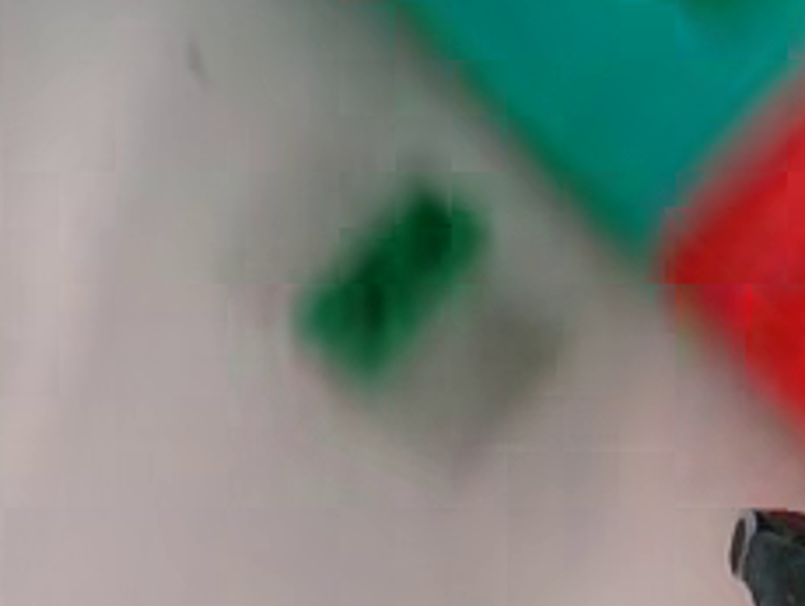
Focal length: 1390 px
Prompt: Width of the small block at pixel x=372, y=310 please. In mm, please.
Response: 16 millimeters

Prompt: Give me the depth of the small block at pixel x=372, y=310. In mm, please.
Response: 213 millimeters

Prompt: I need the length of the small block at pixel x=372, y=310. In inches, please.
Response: 1.3 inches

